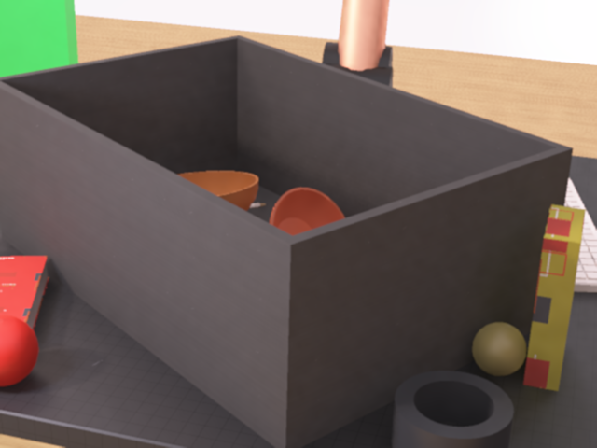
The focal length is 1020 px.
The box seen at (554, 297) has a depth from the camera of 102.7 cm.
In the real scene, the ball seen at (499, 349) and the box seen at (554, 297) are separated by 8.2 cm, point to point.
Looking through the camera, the ball seen at (499, 349) is about 106.0 cm away.
When the surface at (483, 275) and the surface at (365, 217) are compared by camera distance, the farther is the surface at (483, 275).
The camera depth at the surface at (410, 399) is 96.4 cm.
In this image, the depth of the surface at (424, 386) is roughly 98.7 cm.
